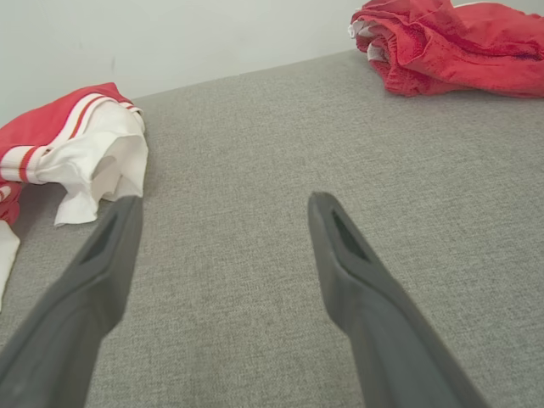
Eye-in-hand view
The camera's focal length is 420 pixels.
**Question:** How far is the spot at pixel (x=436, y=202) from me, looking through this camera in cm? Use a full sentence.
**Answer:** The camera is separated from the spot at pixel (x=436, y=202) by 23.0 cm.

**Question:** What is the Euclidean distance between the spot at pixel (x=299, y=108) and the spot at pixel (x=428, y=352) in cm? Use a full sentence.
**Answer:** A straight line from the spot at pixel (x=299, y=108) to the spot at pixel (x=428, y=352) would be 28.2 cm long.

**Question:** Checking: how far is the spot at pixel (x=199, y=282) from the spot at pixel (x=520, y=4) in cm? Use a full sentence.
**Answer:** Measured point to point, the spot at pixel (x=199, y=282) and the spot at pixel (x=520, y=4) are 64.0 cm apart.

